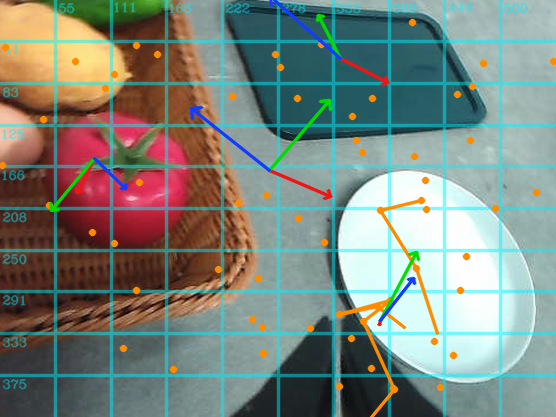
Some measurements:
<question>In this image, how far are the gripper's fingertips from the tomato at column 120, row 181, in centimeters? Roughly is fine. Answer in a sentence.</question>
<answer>The separation between the fingertips and the tomato at column 120, row 181 measures 22 cm.</answer>
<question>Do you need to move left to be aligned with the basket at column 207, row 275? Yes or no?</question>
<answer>Yes.</answer>
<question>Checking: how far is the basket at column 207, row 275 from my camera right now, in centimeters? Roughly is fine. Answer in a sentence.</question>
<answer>Measured from the camera, the basket at column 207, row 275 is 33 cm away.</answer>
